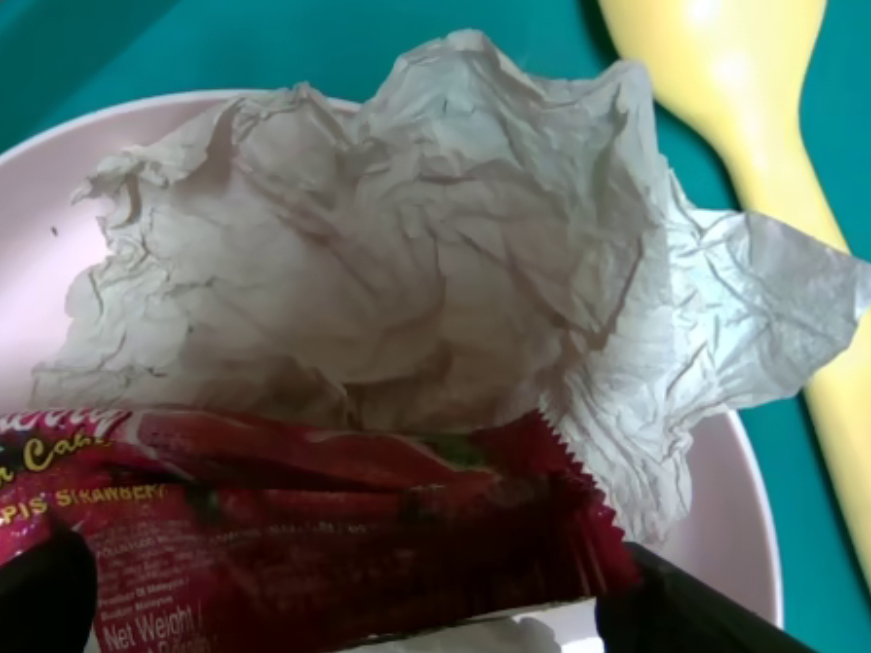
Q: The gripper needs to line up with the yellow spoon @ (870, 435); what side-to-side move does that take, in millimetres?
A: right 94 mm
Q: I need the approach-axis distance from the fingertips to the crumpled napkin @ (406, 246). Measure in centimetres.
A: 2.5 cm
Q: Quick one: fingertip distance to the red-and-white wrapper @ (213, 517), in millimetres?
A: 21 mm
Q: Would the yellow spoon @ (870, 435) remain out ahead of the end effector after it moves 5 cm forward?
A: no
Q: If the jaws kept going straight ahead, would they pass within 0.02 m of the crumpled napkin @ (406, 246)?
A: no
